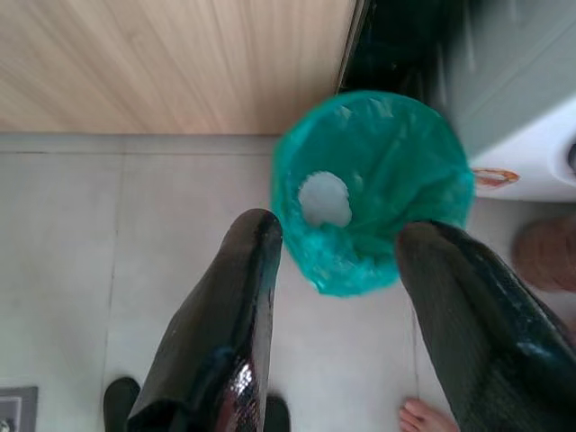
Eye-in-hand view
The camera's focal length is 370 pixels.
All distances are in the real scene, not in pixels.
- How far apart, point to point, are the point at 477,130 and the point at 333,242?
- ~22.5 cm
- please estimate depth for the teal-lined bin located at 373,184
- ~61.0 cm
